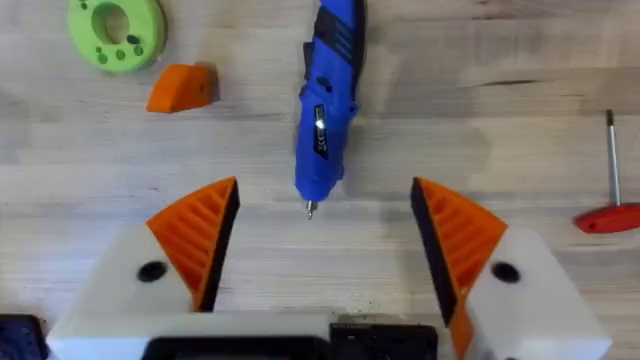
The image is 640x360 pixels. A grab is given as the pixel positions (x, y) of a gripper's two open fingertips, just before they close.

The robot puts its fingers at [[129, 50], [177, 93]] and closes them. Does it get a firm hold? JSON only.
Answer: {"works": false, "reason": "finger_hits_object"}

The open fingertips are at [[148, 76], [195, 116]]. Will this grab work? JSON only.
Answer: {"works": true}

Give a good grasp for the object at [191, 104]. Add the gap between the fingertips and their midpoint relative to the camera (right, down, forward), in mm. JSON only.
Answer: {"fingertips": [[149, 52], [204, 127]], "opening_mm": 77, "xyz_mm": [-129, -74, 320]}

